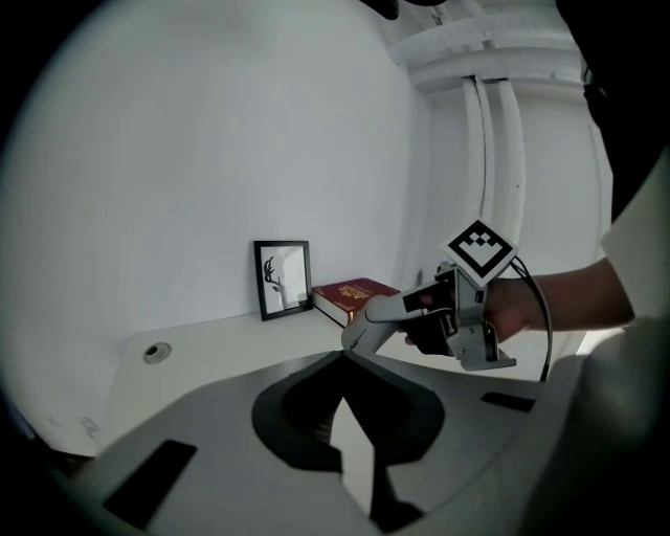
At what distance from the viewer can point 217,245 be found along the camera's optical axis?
0.308m

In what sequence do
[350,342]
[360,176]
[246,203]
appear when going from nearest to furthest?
[350,342]
[246,203]
[360,176]

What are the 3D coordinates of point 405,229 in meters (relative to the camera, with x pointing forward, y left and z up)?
(0.763, -0.358, 0.203)

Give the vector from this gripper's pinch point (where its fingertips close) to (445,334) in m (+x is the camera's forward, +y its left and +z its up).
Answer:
(0.045, -0.119, -0.023)

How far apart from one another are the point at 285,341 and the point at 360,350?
180 mm

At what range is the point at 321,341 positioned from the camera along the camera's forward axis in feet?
1.086

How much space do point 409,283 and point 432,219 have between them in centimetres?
42.5

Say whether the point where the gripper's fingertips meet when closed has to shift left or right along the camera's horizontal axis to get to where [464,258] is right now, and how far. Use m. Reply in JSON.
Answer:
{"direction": "right", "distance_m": 0.120}

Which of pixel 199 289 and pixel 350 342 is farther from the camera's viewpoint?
pixel 199 289

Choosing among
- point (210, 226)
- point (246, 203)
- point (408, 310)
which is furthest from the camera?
point (246, 203)

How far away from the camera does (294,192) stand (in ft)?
1.278

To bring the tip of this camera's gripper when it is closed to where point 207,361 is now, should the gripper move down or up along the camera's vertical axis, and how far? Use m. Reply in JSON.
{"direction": "down", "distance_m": 0.118}

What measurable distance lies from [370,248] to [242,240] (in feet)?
1.510

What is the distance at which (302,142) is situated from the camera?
0.356 metres

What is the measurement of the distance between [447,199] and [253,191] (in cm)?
98.5

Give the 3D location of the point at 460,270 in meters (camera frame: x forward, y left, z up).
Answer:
(0.133, -0.122, -0.001)

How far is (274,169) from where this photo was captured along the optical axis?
0.340 meters

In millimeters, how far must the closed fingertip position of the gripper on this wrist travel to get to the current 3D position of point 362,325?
112

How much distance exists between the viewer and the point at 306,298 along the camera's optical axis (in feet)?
1.473

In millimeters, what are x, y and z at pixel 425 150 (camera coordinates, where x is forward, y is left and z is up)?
(729, -527, 704)

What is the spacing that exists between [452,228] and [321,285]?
32.34 inches

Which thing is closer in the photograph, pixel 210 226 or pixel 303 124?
pixel 210 226

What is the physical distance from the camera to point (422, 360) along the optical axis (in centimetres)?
28.7

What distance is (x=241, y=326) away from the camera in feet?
1.100

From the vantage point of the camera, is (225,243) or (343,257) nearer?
(225,243)

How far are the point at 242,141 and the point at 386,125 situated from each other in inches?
22.78

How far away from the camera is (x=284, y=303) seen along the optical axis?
1.334 ft
